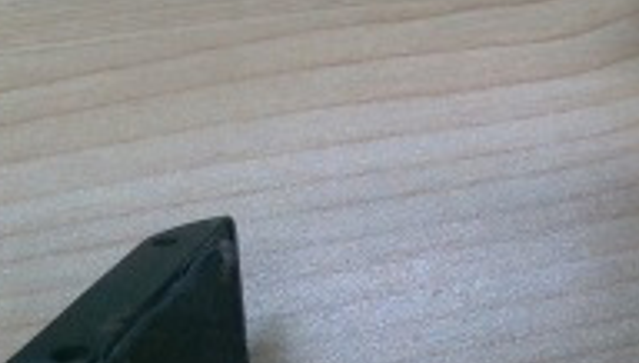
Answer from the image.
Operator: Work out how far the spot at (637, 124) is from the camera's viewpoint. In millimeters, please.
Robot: roughly 117 millimeters
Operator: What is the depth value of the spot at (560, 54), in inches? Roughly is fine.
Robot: roughly 5 inches
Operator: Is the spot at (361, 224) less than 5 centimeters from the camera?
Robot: nope
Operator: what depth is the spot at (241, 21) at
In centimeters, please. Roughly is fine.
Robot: roughly 14 centimeters
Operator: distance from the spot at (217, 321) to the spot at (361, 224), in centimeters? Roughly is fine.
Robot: roughly 4 centimeters
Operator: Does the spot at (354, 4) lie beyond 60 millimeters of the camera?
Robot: yep
